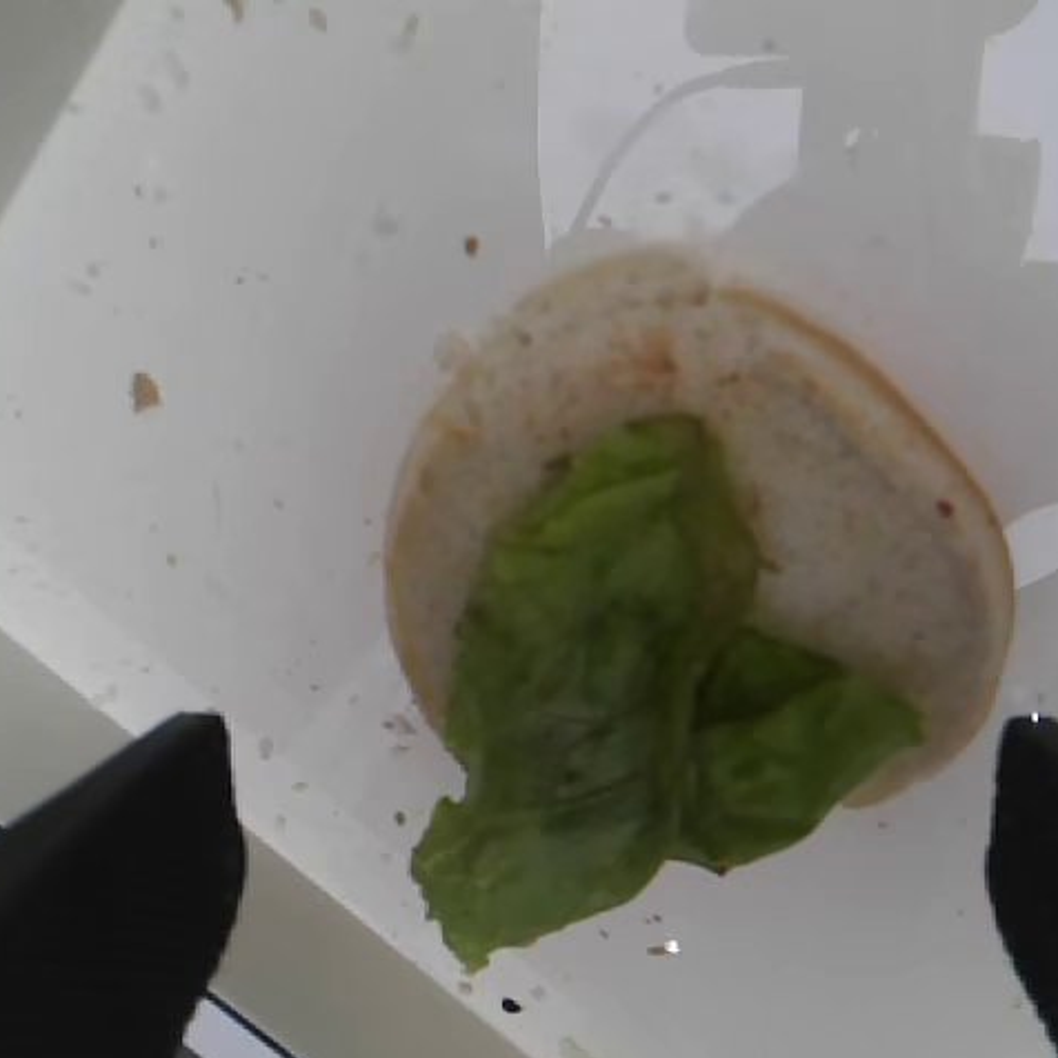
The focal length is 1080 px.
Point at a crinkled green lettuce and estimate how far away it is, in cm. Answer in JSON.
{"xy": [607, 670], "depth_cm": 14.3}
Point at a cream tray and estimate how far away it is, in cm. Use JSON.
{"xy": [236, 267], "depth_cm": 15.9}
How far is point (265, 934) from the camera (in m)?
0.200
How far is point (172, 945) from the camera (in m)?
0.103
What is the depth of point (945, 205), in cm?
13.6
